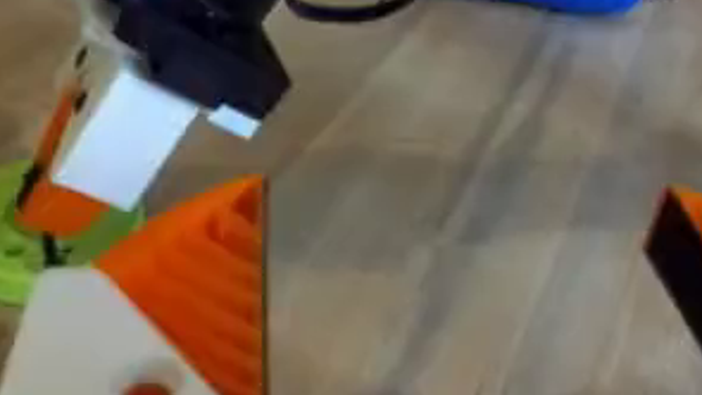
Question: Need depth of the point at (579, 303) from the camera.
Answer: 16.9 in

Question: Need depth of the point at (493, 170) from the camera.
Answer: 20.0 in

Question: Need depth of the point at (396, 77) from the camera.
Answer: 22.5 in

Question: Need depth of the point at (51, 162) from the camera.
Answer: 12.8 in

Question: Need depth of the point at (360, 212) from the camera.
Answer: 18.1 in

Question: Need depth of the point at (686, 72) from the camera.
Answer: 24.8 in

